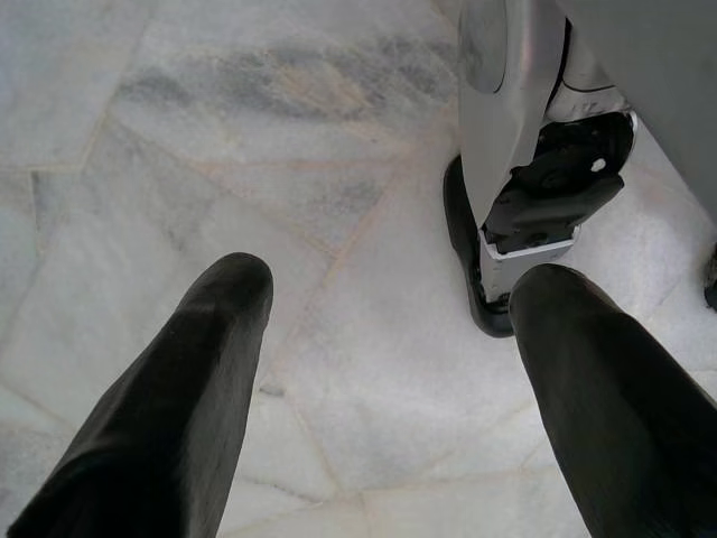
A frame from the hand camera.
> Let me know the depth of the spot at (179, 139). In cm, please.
Around 51.9 centimeters.
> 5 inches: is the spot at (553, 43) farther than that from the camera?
yes
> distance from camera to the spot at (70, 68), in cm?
That's 52.0 centimeters.
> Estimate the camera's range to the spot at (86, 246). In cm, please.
Approximately 55.6 centimeters.
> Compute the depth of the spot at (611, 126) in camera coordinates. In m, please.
It's 0.213 meters away.
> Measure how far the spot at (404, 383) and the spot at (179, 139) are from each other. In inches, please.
approx 15.2 inches
